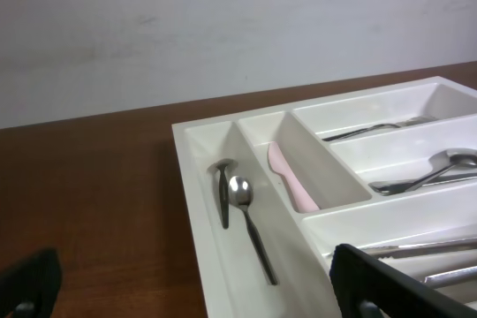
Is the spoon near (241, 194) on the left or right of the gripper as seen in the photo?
Right.
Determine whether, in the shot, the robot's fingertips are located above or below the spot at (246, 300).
Above.
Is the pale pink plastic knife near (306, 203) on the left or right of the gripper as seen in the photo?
Right.
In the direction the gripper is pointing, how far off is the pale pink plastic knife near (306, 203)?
202 millimeters.
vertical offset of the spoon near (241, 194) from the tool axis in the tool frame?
Down 111 millimeters.
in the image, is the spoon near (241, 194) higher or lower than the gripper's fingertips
Higher.
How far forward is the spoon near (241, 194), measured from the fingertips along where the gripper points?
211 millimeters.
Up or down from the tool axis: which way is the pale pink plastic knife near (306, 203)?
Down.
